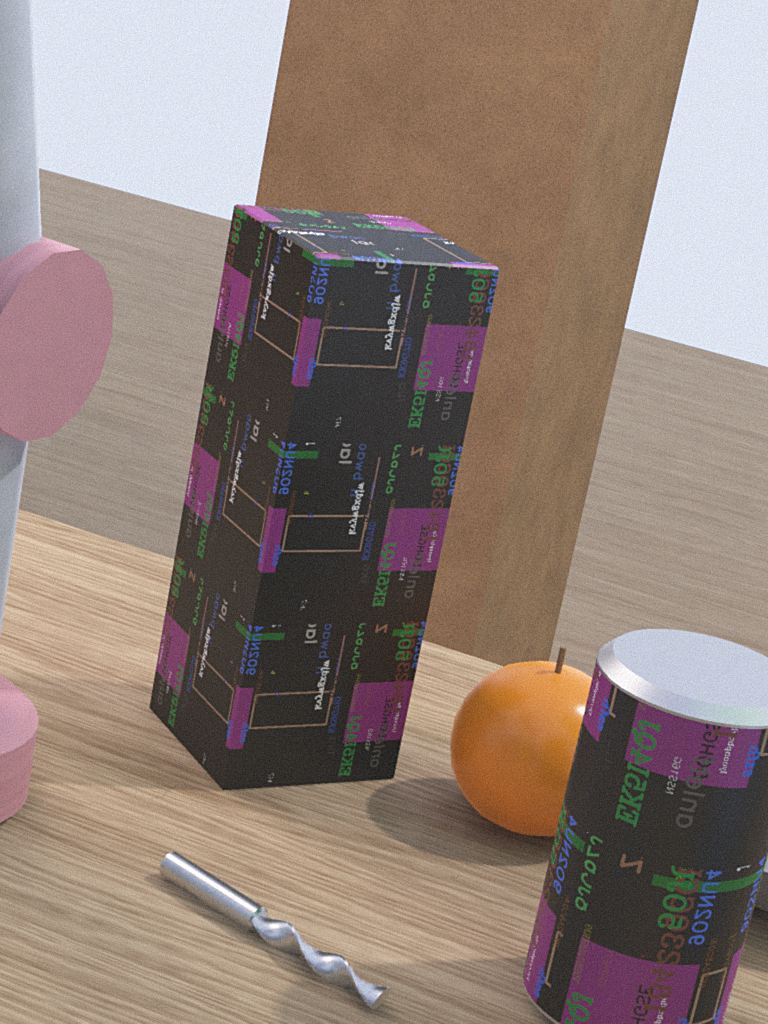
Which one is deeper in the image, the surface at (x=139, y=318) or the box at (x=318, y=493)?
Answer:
The surface at (x=139, y=318) is more distant.
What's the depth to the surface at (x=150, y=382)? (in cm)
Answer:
The camera is 431 cm from the surface at (x=150, y=382).
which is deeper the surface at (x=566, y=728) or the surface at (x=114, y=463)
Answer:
It would be the surface at (x=114, y=463).
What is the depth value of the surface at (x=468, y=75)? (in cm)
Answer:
Close to 220 cm.
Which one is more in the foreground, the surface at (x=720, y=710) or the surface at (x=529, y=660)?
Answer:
The surface at (x=720, y=710) is nearer the lens.
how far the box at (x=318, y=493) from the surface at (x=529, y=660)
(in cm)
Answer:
I'd say 180 cm.
